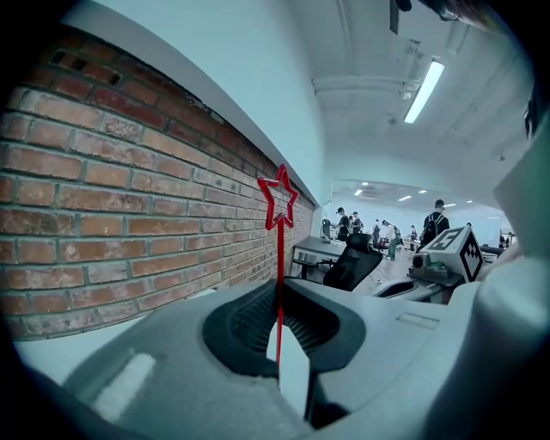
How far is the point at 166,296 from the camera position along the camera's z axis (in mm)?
309

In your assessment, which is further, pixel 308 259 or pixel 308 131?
pixel 308 259

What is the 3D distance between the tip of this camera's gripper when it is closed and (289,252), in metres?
1.40

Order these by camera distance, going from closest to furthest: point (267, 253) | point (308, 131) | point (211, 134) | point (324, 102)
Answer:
1. point (211, 134)
2. point (267, 253)
3. point (308, 131)
4. point (324, 102)

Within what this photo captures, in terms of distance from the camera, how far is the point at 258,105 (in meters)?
0.40

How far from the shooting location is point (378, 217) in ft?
14.32

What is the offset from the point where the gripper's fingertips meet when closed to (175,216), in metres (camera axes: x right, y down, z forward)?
(-0.316, -0.058, 0.230)

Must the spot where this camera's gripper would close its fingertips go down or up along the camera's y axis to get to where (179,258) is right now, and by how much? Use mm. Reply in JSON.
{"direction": "down", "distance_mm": 77}

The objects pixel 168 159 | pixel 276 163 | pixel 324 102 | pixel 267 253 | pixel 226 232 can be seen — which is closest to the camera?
pixel 168 159

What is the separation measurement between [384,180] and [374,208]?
2.90 metres

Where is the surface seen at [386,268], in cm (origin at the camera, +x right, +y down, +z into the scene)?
(307.6, 140.6, 286.2)

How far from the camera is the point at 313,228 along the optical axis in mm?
2768

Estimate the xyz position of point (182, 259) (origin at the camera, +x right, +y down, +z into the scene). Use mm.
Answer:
(-315, 137, 371)

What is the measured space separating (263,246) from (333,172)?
2.45 metres

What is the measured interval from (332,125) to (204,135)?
275.7 centimetres

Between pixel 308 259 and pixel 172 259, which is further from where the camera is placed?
pixel 308 259

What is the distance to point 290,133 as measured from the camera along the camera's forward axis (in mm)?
705

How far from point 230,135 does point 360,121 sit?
9.003 ft

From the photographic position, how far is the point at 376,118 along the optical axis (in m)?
1.64

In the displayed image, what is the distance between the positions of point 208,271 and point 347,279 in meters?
1.11

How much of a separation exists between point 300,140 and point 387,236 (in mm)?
5276

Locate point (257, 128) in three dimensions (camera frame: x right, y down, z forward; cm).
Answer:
(-7.3, -34.6, 43.7)

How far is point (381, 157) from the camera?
2.15 meters

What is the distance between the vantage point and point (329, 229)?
9.520ft

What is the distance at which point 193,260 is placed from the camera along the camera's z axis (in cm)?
41.1

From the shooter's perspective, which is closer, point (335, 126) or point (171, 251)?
point (171, 251)

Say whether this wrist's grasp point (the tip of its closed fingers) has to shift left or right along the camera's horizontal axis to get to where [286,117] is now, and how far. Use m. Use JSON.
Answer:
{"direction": "right", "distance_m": 0.050}
